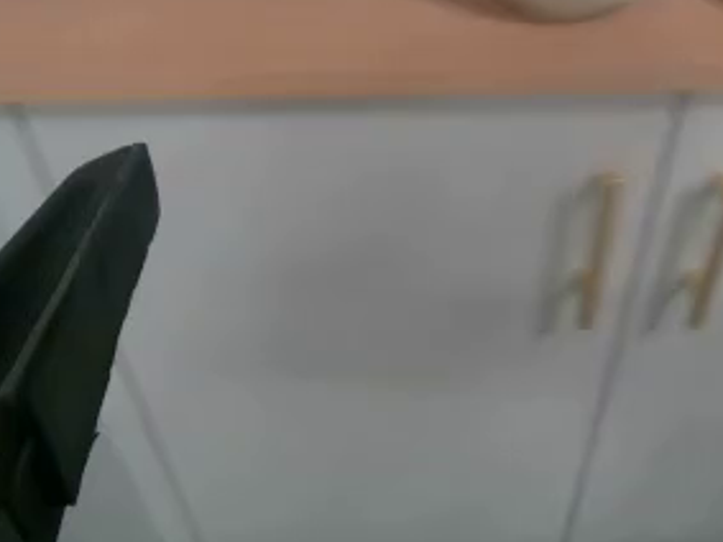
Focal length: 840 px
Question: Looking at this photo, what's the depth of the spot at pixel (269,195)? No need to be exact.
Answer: Somewhere near 19 inches.

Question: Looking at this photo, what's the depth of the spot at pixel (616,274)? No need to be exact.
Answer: Somewhere near 21 inches.

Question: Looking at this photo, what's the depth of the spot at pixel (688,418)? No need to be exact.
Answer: Somewhere near 26 inches.

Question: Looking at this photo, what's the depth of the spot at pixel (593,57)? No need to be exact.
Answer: Somewhere near 16 inches.

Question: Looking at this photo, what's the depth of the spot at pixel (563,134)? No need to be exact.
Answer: Somewhere near 17 inches.

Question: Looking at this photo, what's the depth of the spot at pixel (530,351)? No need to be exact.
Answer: Somewhere near 23 inches.

